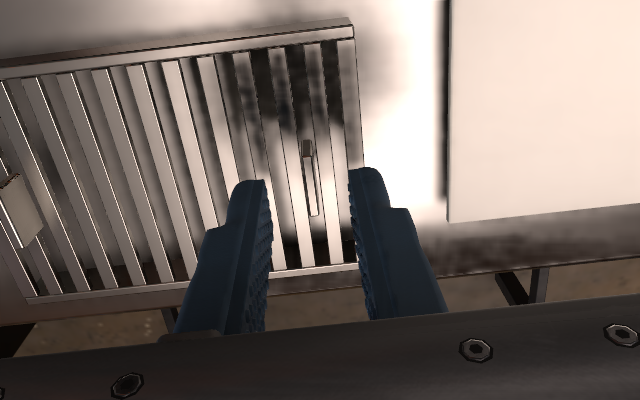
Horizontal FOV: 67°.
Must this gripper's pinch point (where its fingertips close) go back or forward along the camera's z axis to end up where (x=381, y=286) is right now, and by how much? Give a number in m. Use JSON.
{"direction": "back", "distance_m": 0.060}

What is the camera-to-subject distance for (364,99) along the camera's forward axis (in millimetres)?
188

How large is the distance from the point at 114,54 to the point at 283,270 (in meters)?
0.103

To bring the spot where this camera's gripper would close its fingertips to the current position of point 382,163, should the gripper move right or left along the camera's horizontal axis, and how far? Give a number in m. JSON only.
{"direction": "right", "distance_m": 0.030}

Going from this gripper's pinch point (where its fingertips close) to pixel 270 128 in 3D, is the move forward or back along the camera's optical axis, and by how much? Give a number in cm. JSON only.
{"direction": "forward", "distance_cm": 2.9}

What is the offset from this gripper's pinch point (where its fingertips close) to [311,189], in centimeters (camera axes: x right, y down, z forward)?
(0.1, -0.4, 0.4)

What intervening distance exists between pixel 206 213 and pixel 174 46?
0.063 meters

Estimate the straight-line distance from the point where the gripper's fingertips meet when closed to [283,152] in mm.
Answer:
25

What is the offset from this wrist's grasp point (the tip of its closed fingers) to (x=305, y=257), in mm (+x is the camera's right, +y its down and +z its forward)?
(-2, 24, 37)

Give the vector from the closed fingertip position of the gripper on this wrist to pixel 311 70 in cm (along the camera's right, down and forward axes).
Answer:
(0.1, -4.4, 0.1)

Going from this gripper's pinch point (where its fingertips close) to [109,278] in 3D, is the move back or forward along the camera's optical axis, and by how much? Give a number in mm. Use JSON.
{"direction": "forward", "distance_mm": 39}

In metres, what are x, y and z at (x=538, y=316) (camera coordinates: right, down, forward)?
(0.033, 0.018, 0.074)

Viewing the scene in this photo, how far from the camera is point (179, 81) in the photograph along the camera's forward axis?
16.5cm

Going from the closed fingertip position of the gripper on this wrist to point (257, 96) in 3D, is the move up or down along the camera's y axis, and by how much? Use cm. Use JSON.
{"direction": "up", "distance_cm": 3.6}

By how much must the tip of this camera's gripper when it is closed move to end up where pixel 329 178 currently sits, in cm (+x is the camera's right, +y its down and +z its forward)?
(0.7, -0.8, 2.0)

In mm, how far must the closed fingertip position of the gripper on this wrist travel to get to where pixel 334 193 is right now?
25

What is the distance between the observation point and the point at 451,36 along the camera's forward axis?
167 mm

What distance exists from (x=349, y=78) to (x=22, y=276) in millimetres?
156

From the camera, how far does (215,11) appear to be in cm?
17.1

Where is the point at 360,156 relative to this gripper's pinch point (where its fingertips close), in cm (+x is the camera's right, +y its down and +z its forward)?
(1.9, -1.6, 1.6)
